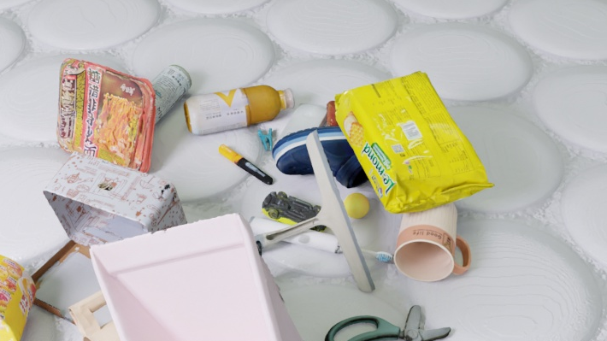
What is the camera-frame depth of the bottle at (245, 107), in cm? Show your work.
Opposite edges: (184, 117), (293, 97)
Real size across the view ≈ 19.1 cm
Apparent size = √((293 − 184)² + (117 − 97)²) = 111 px
Focal length ≈ 780 px
Distance from the camera = focal length × real size ÷ apparent size = 780 × 19.1 ÷ 111 = 134.2 cm
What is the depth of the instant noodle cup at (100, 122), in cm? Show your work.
Opposite edges: (65, 58), (147, 171)
Real size across the view ≈ 22.9 cm
Apparent size = √((147 − 65)² + (171 − 58)²) = 140 px
Distance from the camera = focal length × real size ÷ apparent size = 780 × 22.9 ÷ 140 = 127.6 cm
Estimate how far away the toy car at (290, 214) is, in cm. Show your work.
Opposite edges: (262, 202), (325, 227)
Real size across the view ≈ 10.4 cm
Apparent size = √((325 − 262)² + (227 − 202)²) = 68 px
Distance from the camera = focal length × real size ÷ apparent size = 780 × 10.4 ÷ 68 = 119.3 cm
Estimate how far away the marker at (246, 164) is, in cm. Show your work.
Opposite edges: (219, 146), (272, 183)
Real size across the view ≈ 10.8 cm
Apparent size = √((272 − 219)² + (183 − 146)²) = 65 px
Distance from the camera = focal length × real size ÷ apparent size = 780 × 10.8 ÷ 65 = 129.6 cm
